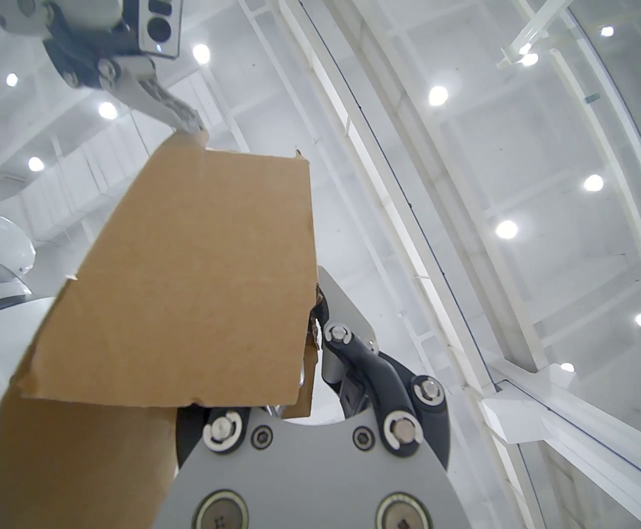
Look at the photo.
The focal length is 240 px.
For my depth test, please say which of the carton seen at 190,280 and point 542,289 is the farther object.
[a] the carton seen at 190,280 [b] point 542,289
b
From this vantage point, how far off is point 135,159?
[a] 2.88 metres [b] 4.32 metres
b
More than 7 metres between the camera and point 422,152?
[a] Yes [b] No
b
how far away is point 251,122 from the camera in this shot
[a] 5.00 metres [b] 8.74 metres
a
Which one's further back, point 295,293 or point 513,168?
[a] point 513,168 [b] point 295,293
a
Depth to point 401,311, please.
[a] 5.13 metres [b] 7.48 metres
a
